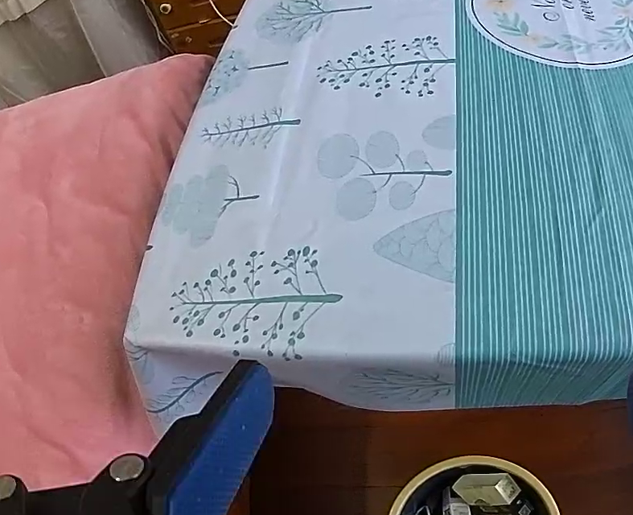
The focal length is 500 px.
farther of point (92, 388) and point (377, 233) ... point (92, 388)
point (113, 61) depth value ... 132.0 cm
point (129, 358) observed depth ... 37.2 cm
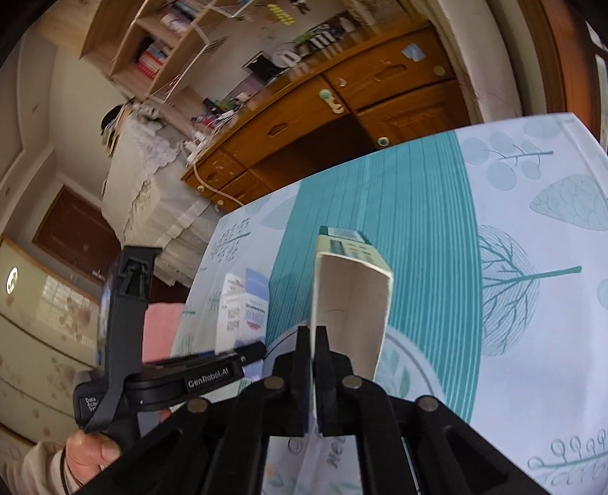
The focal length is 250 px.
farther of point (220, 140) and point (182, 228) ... point (182, 228)
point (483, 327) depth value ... 12.4 cm
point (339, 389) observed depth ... 7.2 cm
